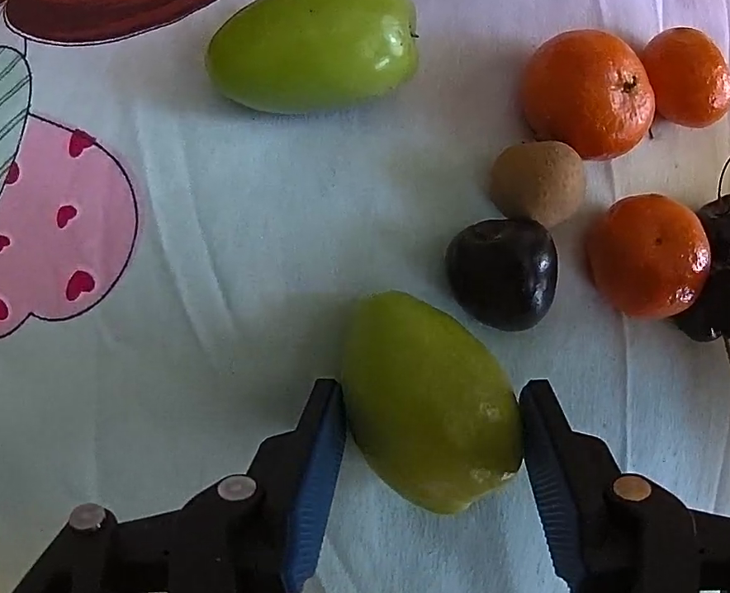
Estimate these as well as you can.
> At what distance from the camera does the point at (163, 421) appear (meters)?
0.118 meters.
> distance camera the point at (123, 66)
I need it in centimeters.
12.4 centimeters.
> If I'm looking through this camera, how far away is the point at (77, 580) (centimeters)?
5.9 centimeters.
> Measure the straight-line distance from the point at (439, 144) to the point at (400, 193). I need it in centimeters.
1.9 centimeters.
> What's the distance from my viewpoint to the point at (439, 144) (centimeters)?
13.6 centimeters.
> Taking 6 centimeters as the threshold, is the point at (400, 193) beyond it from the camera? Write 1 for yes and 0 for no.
1
